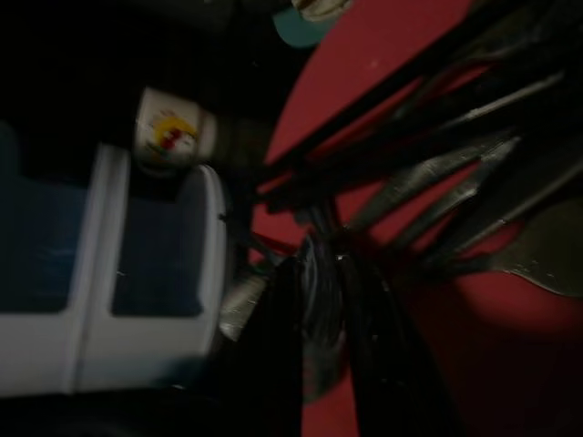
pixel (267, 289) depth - 0.09 m
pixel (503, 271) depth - 0.09 m
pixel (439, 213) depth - 0.10 m
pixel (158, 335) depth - 0.29 m
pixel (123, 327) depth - 0.28 m
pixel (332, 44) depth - 0.16 m
